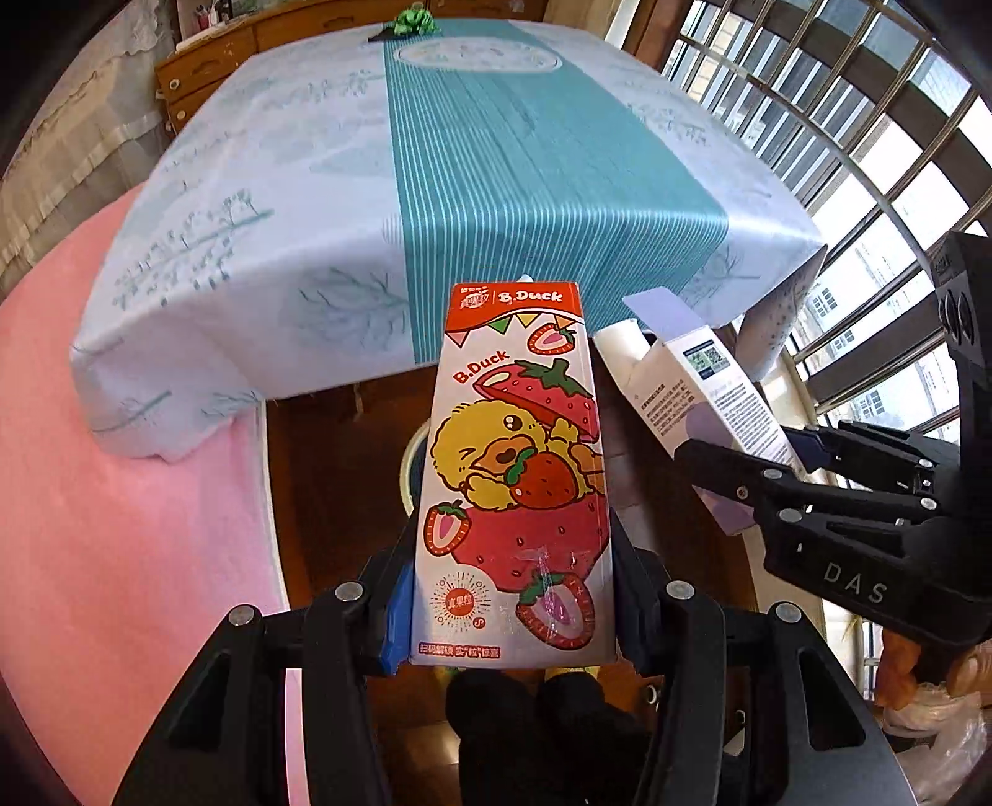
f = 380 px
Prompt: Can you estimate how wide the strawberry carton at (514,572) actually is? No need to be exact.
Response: A grasp on the strawberry carton at (514,572) requires a jaw opening of about 5 cm.

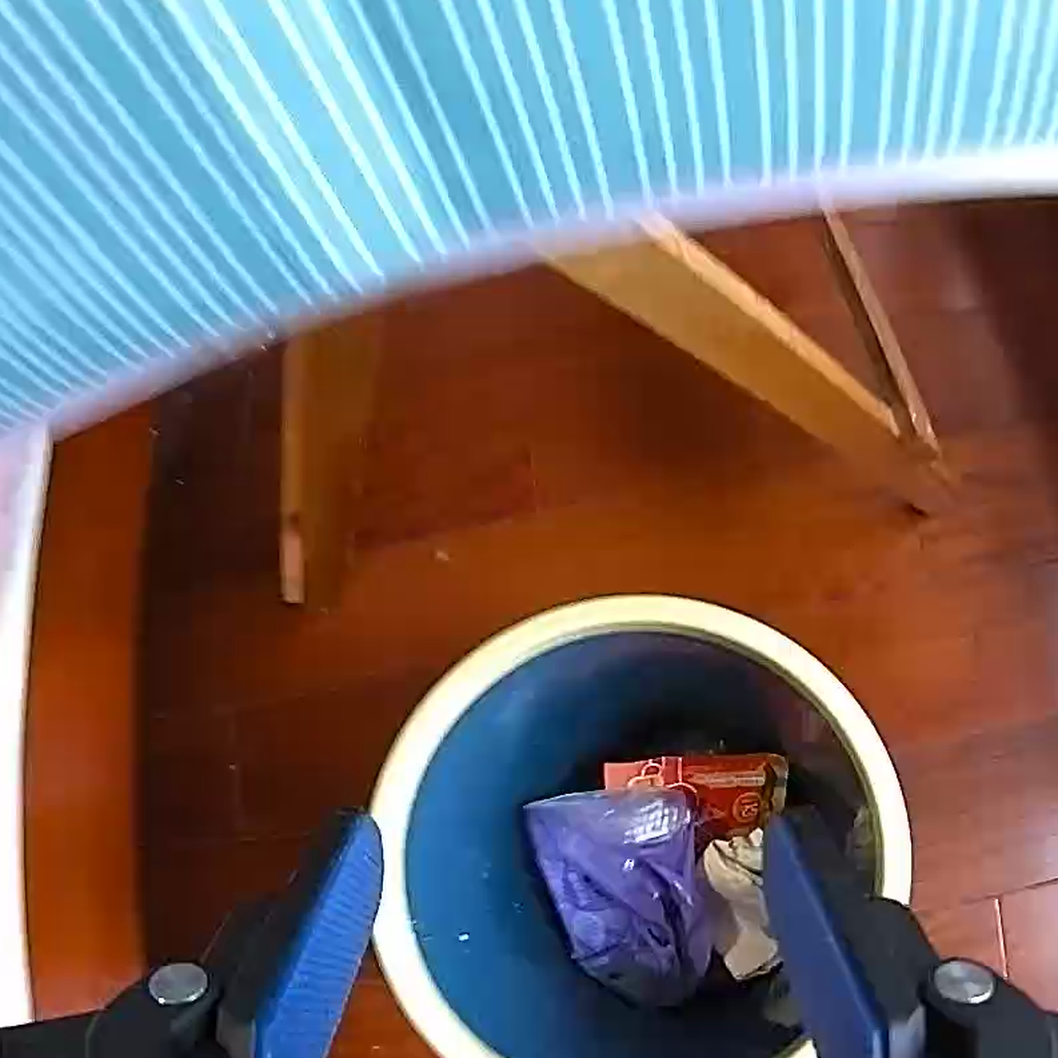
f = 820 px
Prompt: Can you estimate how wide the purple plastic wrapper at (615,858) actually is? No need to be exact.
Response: A grasp on the purple plastic wrapper at (615,858) requires a jaw opening of about 9 cm.

